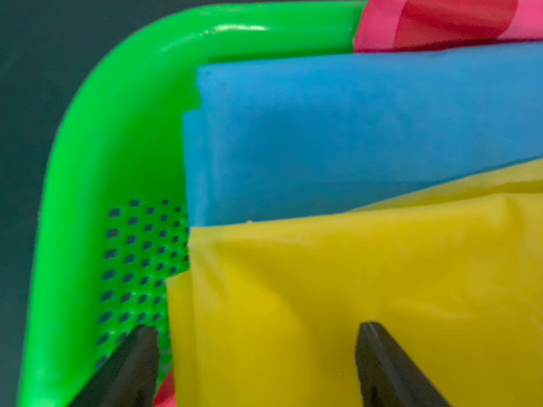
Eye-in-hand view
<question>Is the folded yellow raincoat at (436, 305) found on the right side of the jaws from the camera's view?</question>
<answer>Yes.</answer>
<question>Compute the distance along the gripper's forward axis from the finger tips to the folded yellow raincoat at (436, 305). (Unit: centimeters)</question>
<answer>0.6</answer>
